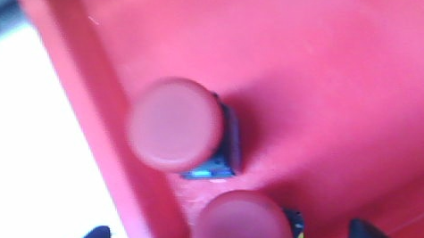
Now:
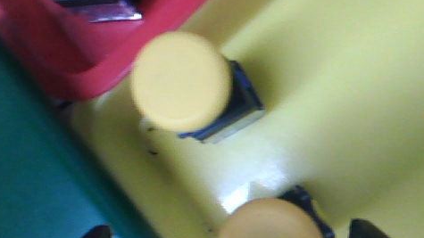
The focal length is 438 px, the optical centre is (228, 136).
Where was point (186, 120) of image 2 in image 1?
moved
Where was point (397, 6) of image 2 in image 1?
out of view
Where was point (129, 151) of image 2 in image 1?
out of view
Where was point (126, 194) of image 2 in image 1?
out of view
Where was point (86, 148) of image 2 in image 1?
out of view
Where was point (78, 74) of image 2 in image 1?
out of view
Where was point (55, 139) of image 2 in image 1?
out of view
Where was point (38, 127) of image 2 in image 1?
out of view
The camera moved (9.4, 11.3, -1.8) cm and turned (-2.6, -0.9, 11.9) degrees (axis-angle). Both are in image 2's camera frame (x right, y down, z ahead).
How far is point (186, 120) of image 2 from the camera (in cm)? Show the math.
Same point in image 1: it moved, so can't triangulate
Depth ≈ 16.1 cm
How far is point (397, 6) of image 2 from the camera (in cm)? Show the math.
Same point in image 1: out of view, so can't triangulate
Depth ≈ 22.1 cm
